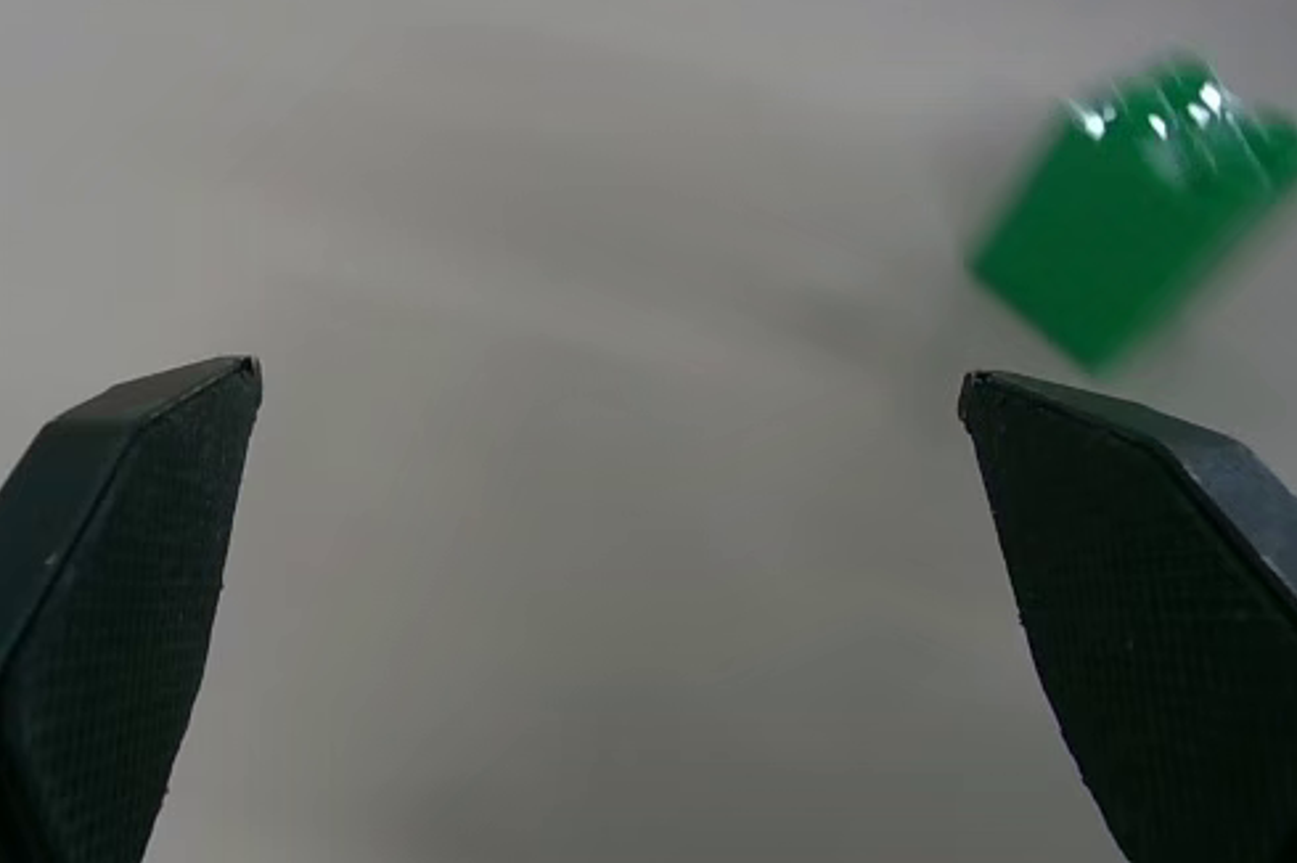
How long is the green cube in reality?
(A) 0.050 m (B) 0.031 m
(A)
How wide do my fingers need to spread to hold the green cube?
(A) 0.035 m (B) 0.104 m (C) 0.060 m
(A)
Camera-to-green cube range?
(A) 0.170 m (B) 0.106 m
(A)
